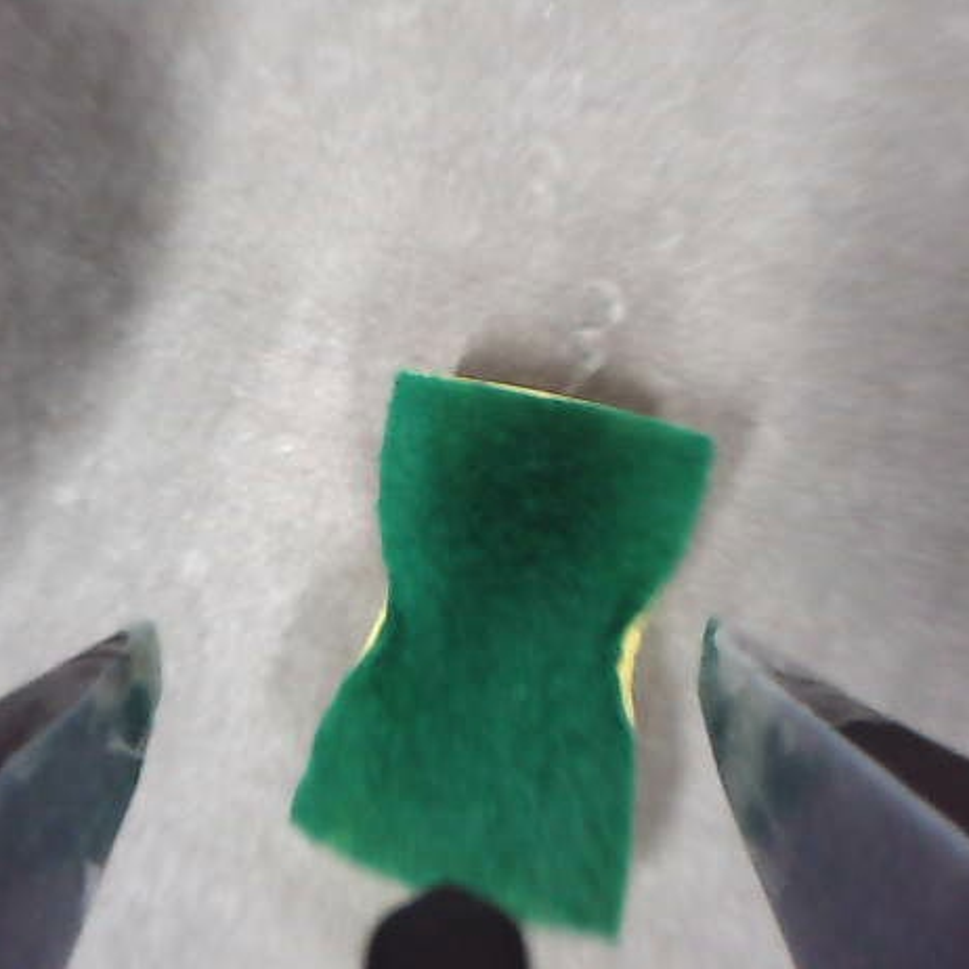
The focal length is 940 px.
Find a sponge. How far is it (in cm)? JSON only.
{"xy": [472, 760], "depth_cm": 18.6}
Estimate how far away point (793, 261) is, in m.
0.222
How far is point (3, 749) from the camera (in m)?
0.092
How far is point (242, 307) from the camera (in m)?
0.242
